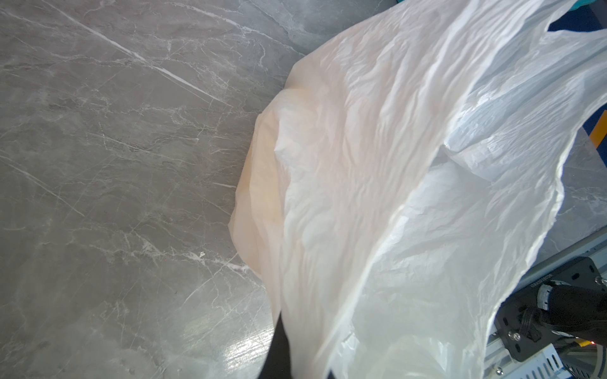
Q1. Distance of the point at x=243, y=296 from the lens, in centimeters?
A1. 27.6 cm

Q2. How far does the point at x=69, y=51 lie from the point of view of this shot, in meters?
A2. 0.313 m

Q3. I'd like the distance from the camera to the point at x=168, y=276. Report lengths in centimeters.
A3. 27.0 cm

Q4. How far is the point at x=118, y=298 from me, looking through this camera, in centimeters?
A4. 25.9 cm

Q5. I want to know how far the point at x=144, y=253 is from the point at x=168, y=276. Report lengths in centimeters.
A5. 4.1 cm

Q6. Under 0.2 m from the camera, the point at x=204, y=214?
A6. No

